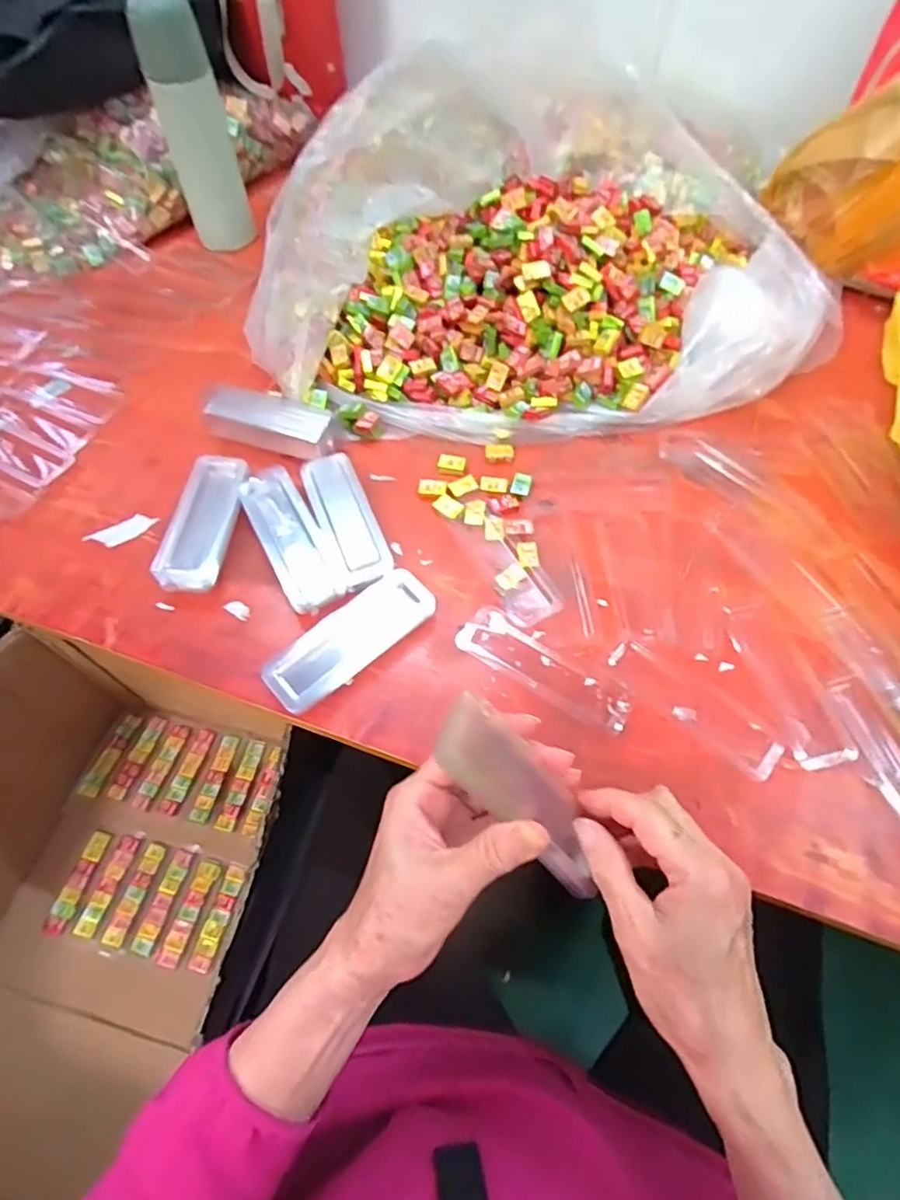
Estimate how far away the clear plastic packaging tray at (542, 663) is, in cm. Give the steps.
Endpoints: (466, 622), (627, 718)
True size ≈ 14.4 cm
Apparent size = √((627 − 466)² + (718 − 622)²) = 187 px
Focal length ≈ 610 px
Depth = focal length × true size ÷ apparent size = 610 × 14.4 ÷ 187 = 47.0 cm
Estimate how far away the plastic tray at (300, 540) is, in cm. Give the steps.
Endpoints: (258, 475), (324, 606)
True size ≈ 12.7 cm
Apparent size = √((324 − 258)² + (606 − 475)²) = 147 px
Depth = focal length × true size ÷ apparent size = 610 × 12.7 ÷ 147 = 52.7 cm
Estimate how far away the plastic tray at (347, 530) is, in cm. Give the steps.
Endpoints: (317, 458), (372, 582)
True size ≈ 11.9 cm
Apparent size = √((372 − 317)² + (582 − 458)²) = 136 px
Depth = focal length × true size ÷ apparent size = 610 × 11.9 ÷ 136 = 53.4 cm
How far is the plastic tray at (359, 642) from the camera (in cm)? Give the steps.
Endpoints: (276, 698), (420, 581)
True size ≈ 14.4 cm
Apparent size = √((420 − 276)² + (698 − 581)²) = 186 px
Depth = focal length × true size ÷ apparent size = 610 × 14.4 ÷ 186 = 47.2 cm
